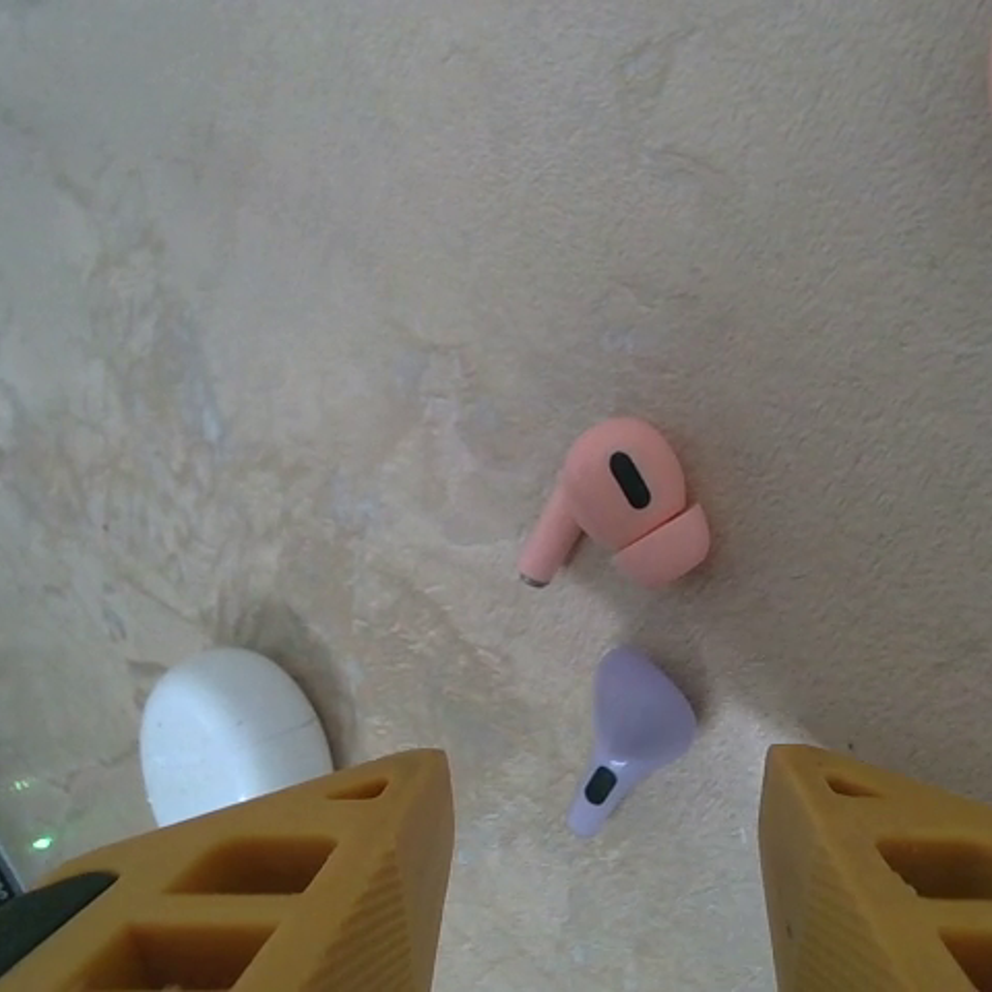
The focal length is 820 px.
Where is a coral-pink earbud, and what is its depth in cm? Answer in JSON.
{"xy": [629, 509], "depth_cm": 10.0}
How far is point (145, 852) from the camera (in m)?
0.068
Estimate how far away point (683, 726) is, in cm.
10.8
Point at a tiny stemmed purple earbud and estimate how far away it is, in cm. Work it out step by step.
Pixel: (633, 745)
Opposite edges: (593, 740), (680, 756)
Size in pixels = √((680 − 593)² + (756 − 740)²) = 88 px
Real size ≈ 1.2 cm
Distance = focal length × real size ÷ size in pixels = 820 × 1.2 ÷ 88 = 11.2 cm
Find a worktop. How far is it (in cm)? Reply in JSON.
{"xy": [255, 308], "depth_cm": 16.2}
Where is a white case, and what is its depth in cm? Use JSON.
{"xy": [232, 726], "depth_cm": 15.2}
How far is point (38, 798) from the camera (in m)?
0.266
